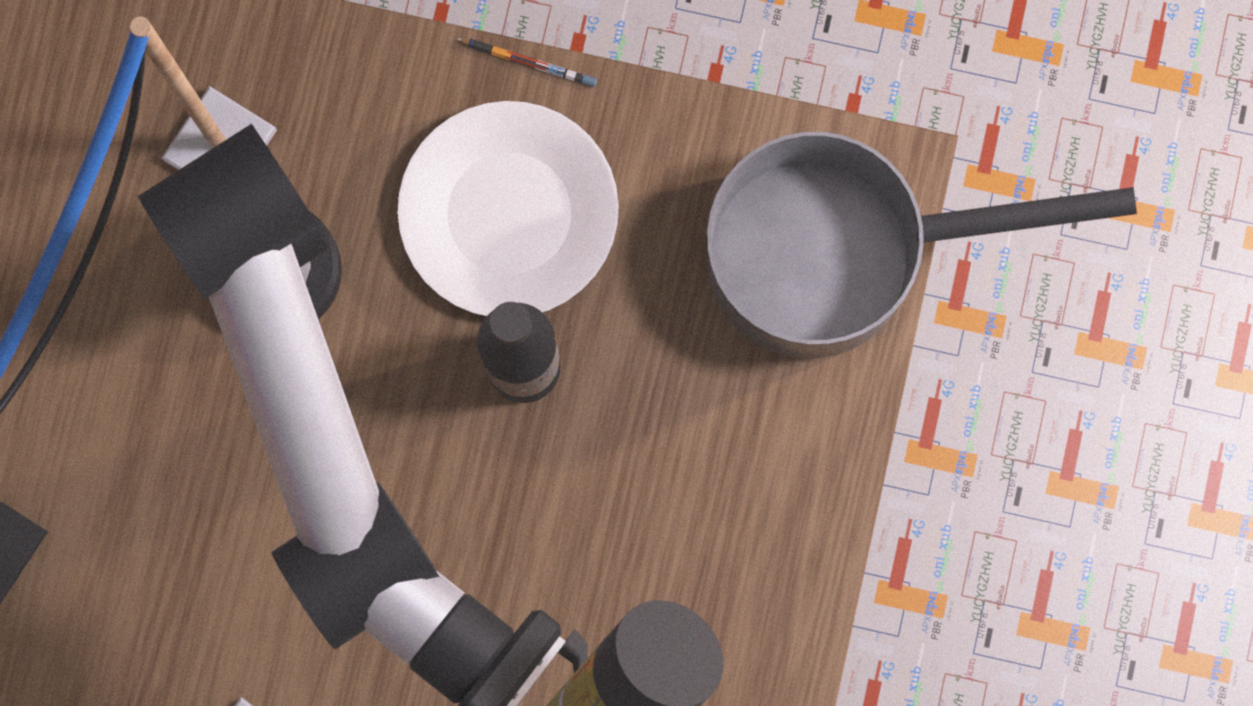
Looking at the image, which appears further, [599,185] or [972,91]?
[972,91]

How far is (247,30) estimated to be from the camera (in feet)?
7.746

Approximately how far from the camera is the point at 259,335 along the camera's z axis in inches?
73.16

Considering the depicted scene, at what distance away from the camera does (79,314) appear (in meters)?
2.326

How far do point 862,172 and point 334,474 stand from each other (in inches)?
24.02

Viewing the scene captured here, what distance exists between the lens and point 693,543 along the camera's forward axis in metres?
2.295

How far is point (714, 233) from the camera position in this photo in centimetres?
232.2

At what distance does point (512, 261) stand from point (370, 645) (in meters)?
0.332

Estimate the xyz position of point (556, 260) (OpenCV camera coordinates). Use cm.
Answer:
(-5.7, -7.6, 232.4)

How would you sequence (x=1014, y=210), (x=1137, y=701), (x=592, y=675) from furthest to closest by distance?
(x=1137, y=701), (x=1014, y=210), (x=592, y=675)

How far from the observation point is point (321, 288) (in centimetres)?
229.3

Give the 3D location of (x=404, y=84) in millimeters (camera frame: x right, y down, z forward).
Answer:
(-184, -222, 2353)

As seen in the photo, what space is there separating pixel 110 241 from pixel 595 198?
401mm

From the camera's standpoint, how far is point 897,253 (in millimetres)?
2325

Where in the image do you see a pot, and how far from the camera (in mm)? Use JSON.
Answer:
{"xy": [841, 240], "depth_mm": 2327}

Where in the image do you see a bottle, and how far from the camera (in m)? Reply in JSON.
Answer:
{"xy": [519, 352], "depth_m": 2.138}

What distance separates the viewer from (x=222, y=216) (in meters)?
1.817

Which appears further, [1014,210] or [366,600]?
[1014,210]

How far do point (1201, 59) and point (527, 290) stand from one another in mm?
1239
